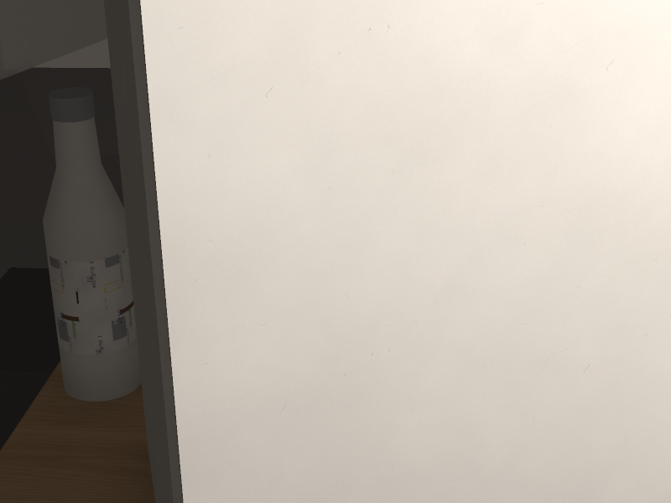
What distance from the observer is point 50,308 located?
2.476 metres

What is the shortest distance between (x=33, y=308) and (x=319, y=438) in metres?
2.134

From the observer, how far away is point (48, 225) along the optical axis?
32.38 inches

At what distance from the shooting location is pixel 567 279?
441 mm

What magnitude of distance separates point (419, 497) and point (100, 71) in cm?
522.1

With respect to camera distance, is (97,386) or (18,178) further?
(18,178)

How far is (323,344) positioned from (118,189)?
3.620 meters

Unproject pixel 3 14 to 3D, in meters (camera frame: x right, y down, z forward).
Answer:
(-1.534, -1.096, 5.320)

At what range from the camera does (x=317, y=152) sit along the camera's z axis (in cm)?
39.9

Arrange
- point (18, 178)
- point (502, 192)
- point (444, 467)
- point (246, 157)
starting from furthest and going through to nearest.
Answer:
point (18, 178) > point (444, 467) > point (502, 192) > point (246, 157)

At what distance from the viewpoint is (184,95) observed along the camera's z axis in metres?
0.380

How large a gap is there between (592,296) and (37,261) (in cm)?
311.4

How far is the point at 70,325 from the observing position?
84.6 cm

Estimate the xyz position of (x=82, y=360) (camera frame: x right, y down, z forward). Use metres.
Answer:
(-0.188, 0.081, 0.855)

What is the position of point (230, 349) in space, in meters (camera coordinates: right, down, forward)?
(-0.038, 0.036, 0.420)

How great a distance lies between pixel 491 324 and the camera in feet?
1.448

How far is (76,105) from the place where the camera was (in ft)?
2.604

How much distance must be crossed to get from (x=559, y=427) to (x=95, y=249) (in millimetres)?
446

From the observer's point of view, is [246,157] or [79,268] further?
[79,268]

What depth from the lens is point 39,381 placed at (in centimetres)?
222.3

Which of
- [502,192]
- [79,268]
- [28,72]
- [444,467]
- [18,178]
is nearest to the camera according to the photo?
[502,192]

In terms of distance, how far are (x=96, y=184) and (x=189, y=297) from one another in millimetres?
429
